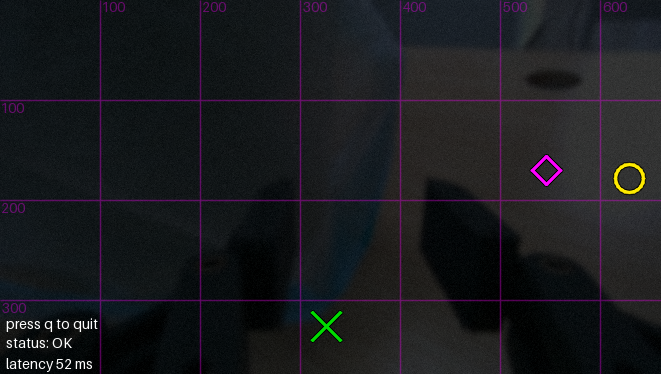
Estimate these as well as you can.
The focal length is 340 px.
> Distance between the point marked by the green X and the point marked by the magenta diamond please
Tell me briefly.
Roughly 19.3 centimetres in a straight line.
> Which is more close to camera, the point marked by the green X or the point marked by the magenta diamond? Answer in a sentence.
I'd say the point marked by the green X.
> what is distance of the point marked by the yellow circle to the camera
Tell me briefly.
Close to 22.6 centimetres.
